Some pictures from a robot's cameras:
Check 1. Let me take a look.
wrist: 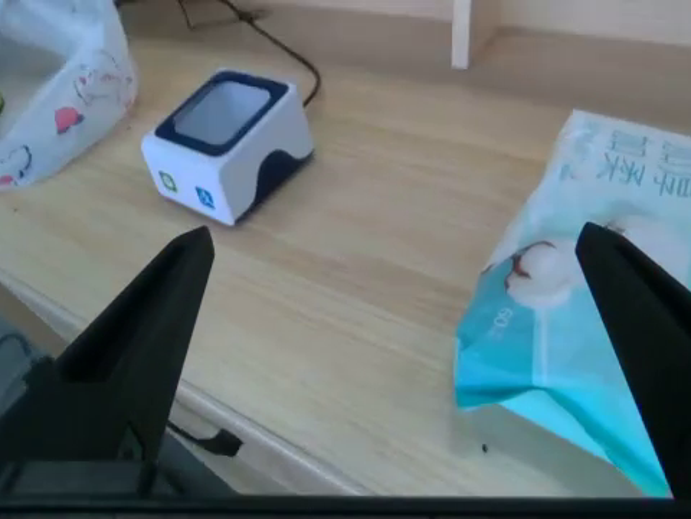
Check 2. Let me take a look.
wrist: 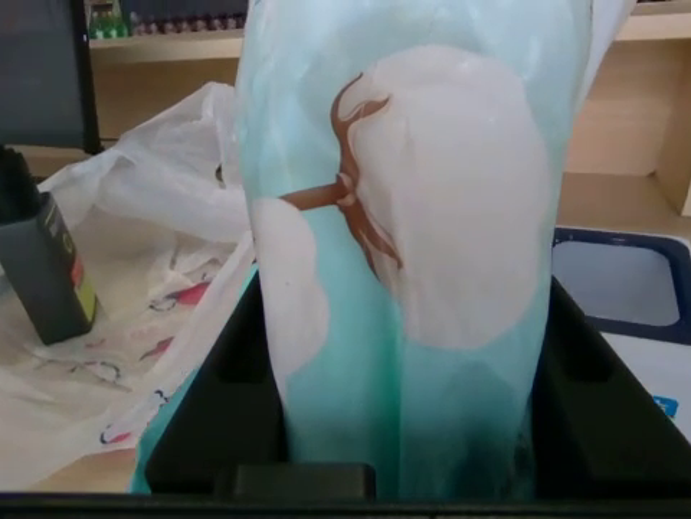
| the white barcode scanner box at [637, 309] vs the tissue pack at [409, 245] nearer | the tissue pack |
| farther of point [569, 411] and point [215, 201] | point [215, 201] |
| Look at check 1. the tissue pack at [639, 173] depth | 26.1 cm |
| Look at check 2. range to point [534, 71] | 6.8 cm |
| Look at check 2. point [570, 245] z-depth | 29.7 cm |
